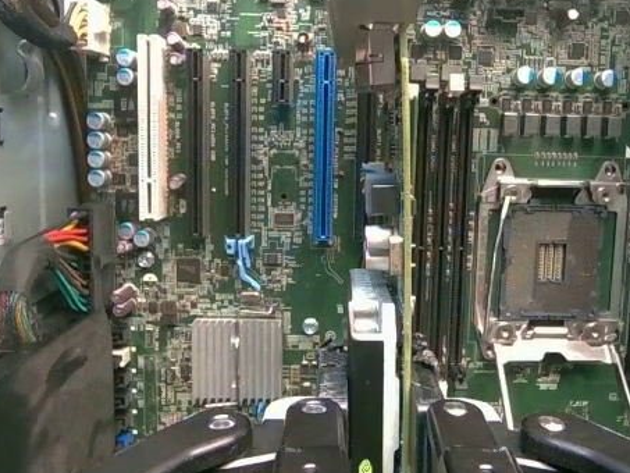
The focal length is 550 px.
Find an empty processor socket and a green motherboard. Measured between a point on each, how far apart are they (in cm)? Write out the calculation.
Empty processor socket: pixel (551, 260), depth ≈ 27.8 cm
Green motherboard: pixel (252, 205), depth ≈ 27.2 cm
Gap across the image ≈ 15.4 cm
Depth gap = 27.8 - 27.2 = 0.6 cm
Distance = sqrt(gap across the image^2 + depth gap^2) = sqrt(15.4^2 + 0.6^2) = 15.4 cm
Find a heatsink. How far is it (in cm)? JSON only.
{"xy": [238, 358], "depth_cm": 27.6}
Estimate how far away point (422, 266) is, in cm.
27.4
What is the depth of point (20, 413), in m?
0.18
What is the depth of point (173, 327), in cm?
27.7
